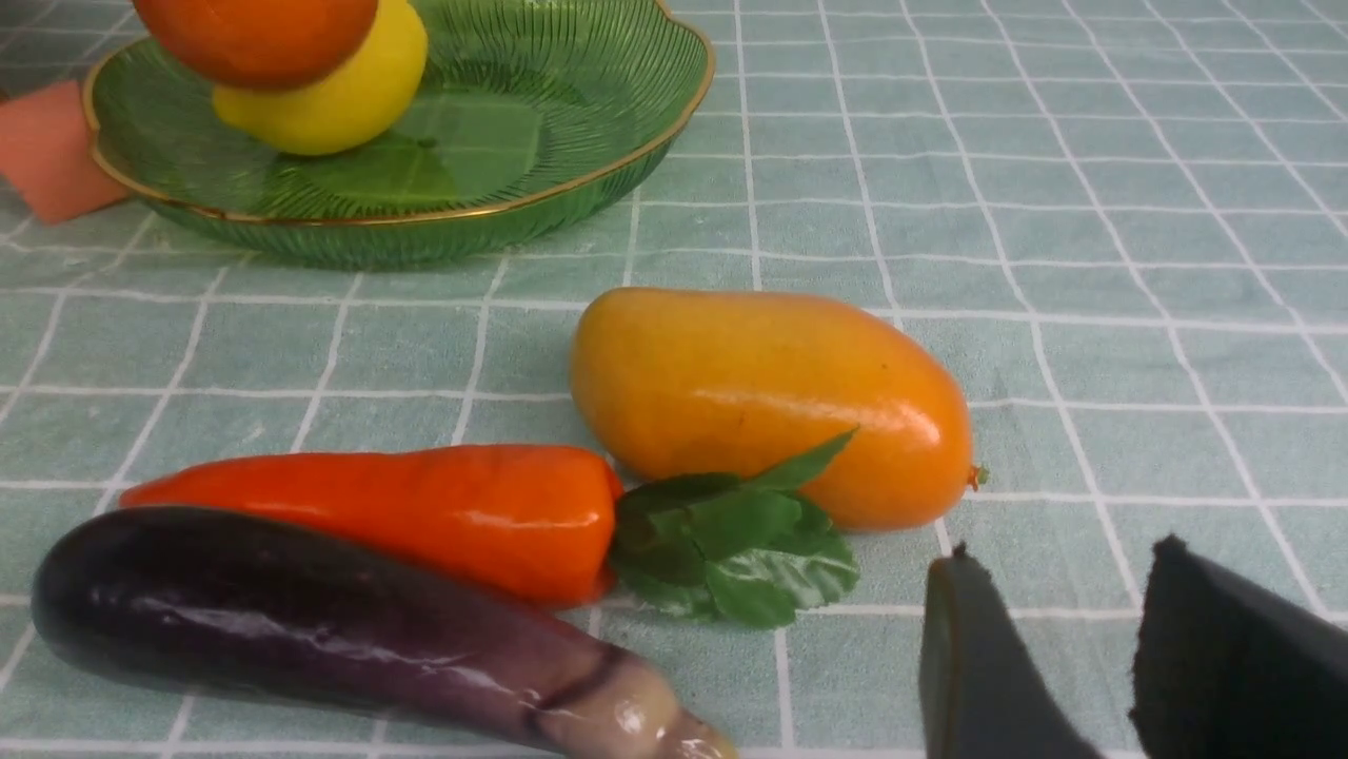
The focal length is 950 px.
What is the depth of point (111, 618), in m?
0.209
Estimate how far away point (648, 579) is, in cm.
23.7
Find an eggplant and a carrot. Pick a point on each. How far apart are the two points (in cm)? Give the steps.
Eggplant: at (217, 599), depth ≈ 21.0 cm
Carrot: at (489, 512), depth ≈ 23.5 cm
Gap across the image ≈ 5.6 cm
Depth gap = 23.5 - 21.0 = 2.5 cm
Straight-line distance = √(gap across the image² + depth gap²) = √(5.6² + 2.5²) = 6.1 cm
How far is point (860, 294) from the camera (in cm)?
35.9
